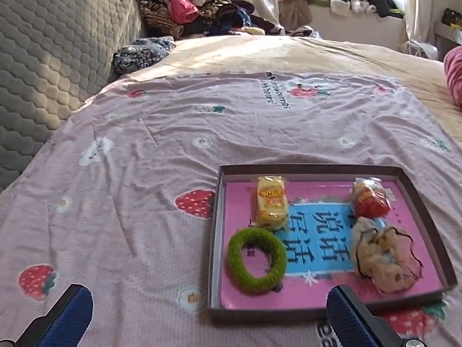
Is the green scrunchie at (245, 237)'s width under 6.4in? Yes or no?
Yes
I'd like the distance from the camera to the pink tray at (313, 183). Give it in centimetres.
41.7
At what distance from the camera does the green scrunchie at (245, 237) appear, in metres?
0.331
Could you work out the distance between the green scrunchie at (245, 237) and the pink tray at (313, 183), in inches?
6.4
